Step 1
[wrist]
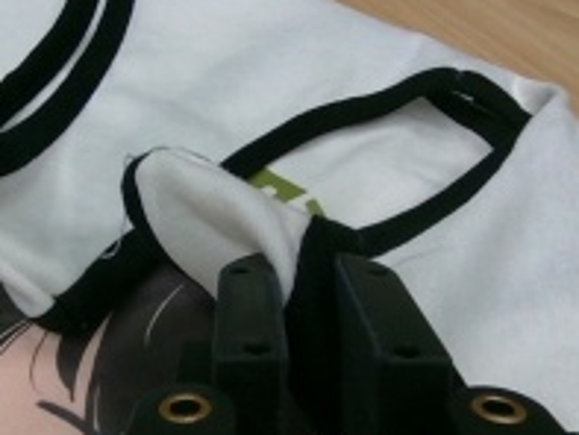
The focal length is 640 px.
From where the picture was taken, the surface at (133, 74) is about 195 mm away.
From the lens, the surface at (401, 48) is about 213 mm away.
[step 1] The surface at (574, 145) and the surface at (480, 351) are 75 mm apart.
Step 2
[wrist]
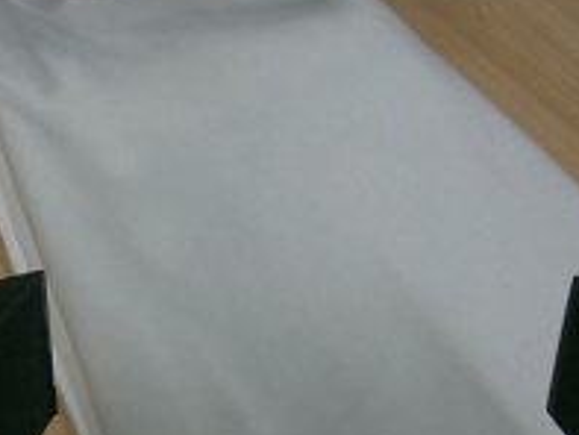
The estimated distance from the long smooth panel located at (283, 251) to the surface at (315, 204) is 23 mm.
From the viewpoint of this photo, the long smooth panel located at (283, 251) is 203 mm away.
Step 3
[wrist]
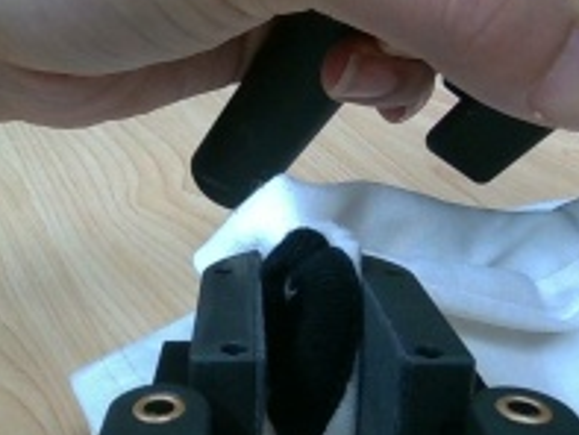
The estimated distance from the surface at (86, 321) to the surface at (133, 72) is 160 mm.
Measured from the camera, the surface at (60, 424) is 218 mm away.
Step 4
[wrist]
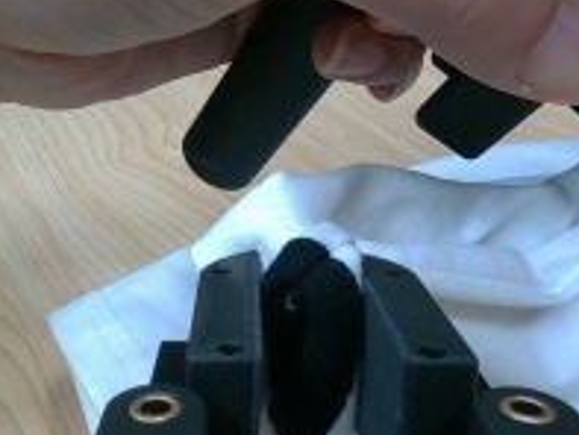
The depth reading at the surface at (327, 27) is 135 mm.
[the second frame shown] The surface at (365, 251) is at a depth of 209 mm.
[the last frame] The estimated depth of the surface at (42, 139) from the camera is 366 mm.
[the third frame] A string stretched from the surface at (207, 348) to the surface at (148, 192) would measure 275 mm.
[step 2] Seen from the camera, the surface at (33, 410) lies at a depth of 86 mm.
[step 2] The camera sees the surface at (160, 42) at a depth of 259 mm.
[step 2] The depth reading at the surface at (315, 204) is 216 mm.
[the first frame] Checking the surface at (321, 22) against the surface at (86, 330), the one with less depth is the surface at (86, 330).
